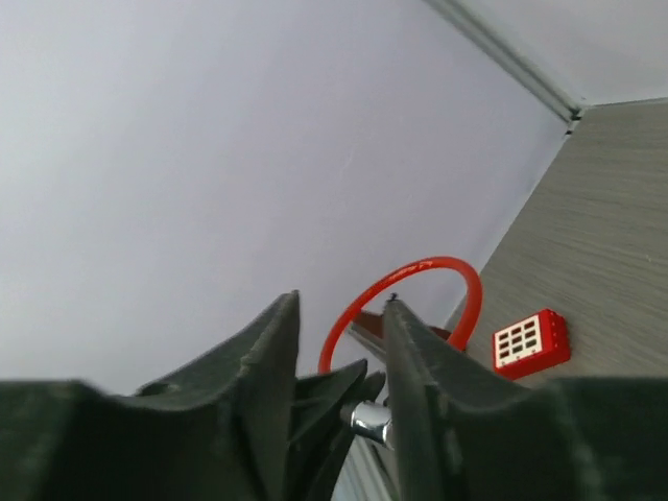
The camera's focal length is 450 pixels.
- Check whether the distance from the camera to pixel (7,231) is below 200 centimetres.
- Yes
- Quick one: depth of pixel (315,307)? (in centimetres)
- I'd estimate 83.8 centimetres.
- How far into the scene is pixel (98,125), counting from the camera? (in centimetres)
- 69.6 centimetres.
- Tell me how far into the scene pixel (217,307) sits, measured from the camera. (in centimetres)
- Roughly 80.2 centimetres.
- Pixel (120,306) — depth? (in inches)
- I'd say 30.3 inches.
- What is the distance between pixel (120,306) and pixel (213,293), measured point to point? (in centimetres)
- About 15.3 centimetres.
